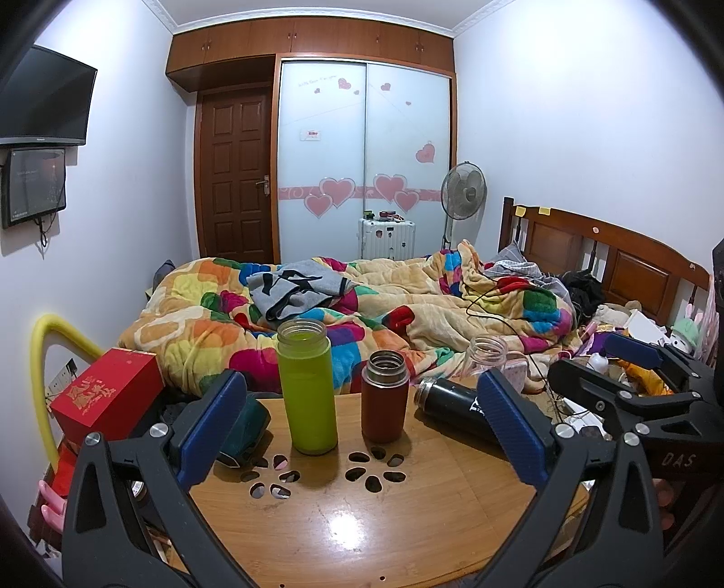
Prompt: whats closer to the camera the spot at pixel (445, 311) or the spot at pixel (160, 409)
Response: spot at pixel (160, 409)

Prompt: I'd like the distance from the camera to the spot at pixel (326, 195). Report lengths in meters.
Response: 2.16

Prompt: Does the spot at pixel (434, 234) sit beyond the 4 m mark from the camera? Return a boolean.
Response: False

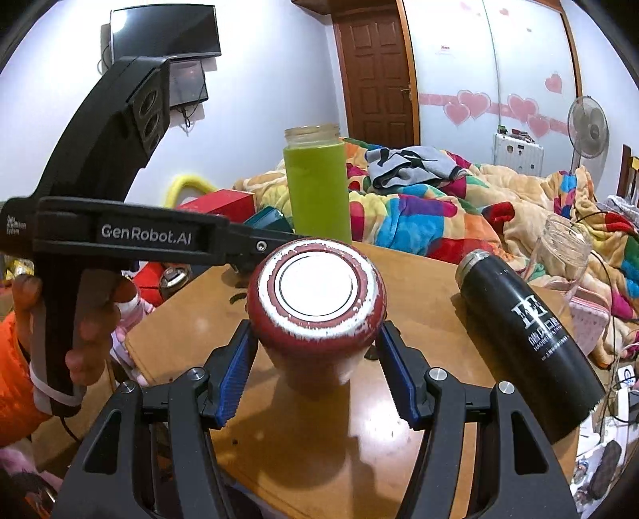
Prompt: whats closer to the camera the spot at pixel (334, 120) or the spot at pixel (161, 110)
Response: spot at pixel (161, 110)

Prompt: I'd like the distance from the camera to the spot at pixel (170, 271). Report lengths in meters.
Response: 0.47

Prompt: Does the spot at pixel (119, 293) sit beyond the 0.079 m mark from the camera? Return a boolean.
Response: True

